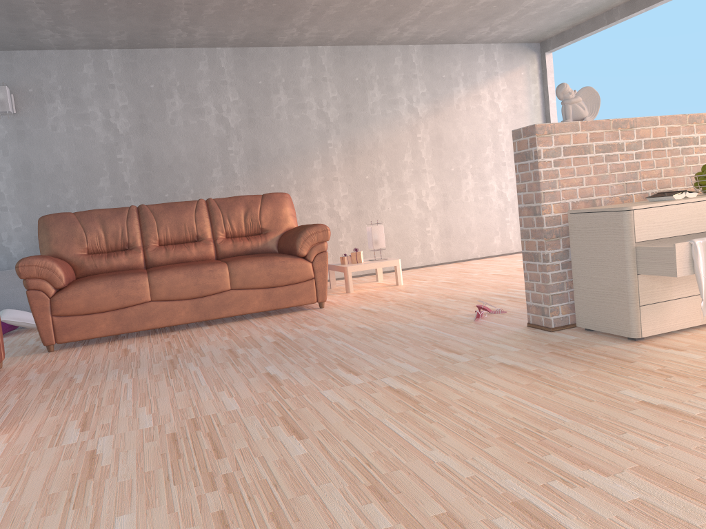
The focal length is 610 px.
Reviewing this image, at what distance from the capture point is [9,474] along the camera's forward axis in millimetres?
1976

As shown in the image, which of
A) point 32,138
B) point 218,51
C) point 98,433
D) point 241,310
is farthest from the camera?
point 218,51

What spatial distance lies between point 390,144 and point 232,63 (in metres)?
1.86

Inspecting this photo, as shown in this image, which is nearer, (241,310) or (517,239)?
(241,310)

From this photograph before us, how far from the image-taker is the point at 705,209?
2.84 metres

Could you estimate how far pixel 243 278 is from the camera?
4.49 metres

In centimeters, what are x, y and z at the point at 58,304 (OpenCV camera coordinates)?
(-197, 27, 408)

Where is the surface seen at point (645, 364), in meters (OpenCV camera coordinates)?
(1.16, 0.39, 2.42)

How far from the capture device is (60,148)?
5629 mm

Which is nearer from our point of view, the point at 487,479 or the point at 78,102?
the point at 487,479

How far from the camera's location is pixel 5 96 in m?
5.30

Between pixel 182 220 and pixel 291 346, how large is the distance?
2059mm

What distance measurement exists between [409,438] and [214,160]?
15.5 ft

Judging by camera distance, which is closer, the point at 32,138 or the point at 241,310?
the point at 241,310

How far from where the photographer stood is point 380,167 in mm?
6697

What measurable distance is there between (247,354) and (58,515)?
5.79 ft

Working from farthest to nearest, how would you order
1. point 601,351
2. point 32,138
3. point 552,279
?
point 32,138
point 552,279
point 601,351

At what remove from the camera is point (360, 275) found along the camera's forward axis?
667 centimetres

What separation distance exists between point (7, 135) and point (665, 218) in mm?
5346

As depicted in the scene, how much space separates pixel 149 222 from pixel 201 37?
1927 millimetres

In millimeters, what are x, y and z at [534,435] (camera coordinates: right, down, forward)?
(544, 513, 1832)

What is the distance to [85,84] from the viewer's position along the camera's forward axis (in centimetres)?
567

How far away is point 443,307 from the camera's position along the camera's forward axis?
419cm
